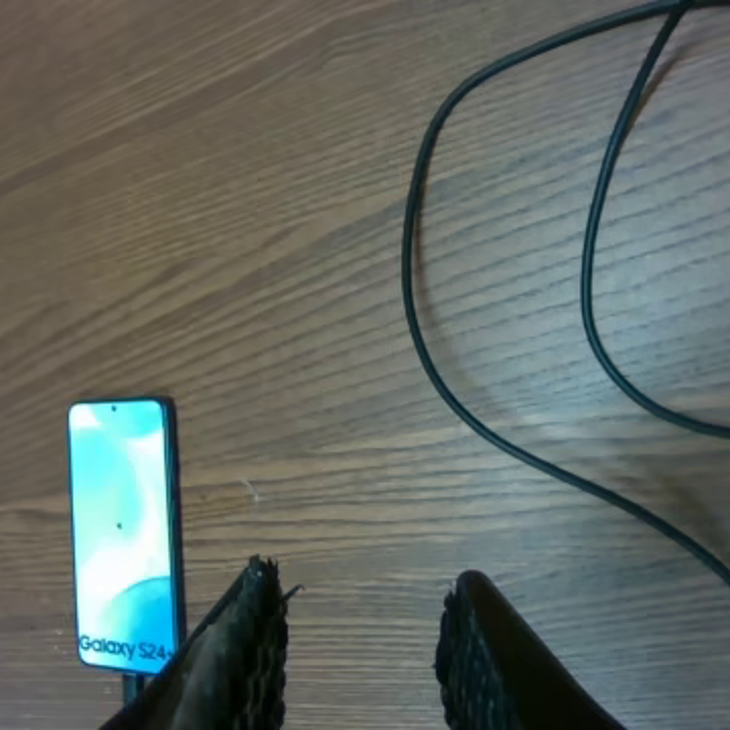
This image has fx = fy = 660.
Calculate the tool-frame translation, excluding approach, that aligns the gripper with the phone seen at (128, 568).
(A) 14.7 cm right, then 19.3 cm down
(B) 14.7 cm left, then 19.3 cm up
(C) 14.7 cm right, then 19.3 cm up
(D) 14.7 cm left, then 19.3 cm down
(D)
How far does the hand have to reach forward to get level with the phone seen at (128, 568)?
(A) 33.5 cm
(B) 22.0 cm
(B)
